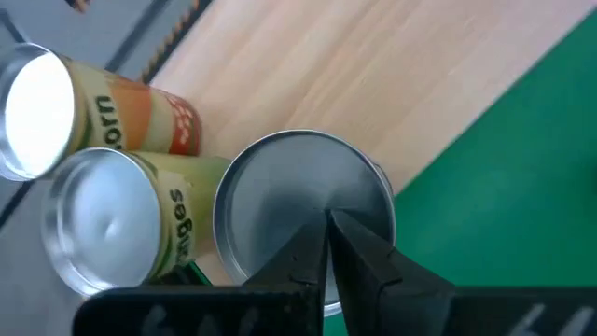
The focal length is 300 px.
point (527, 245) camera range: 247 mm.
which nearer point (131, 219) vs point (313, 91): Point (131, 219).
measured depth of point (284, 75): 213 mm.
point (393, 27) z-depth: 193 mm.
point (279, 189) distance from viewpoint: 119 mm.
viewer distance to point (268, 247): 120 mm.
true distance point (313, 91) to point (527, 245): 216 mm.
range point (131, 219) to point (268, 247): 59 mm.
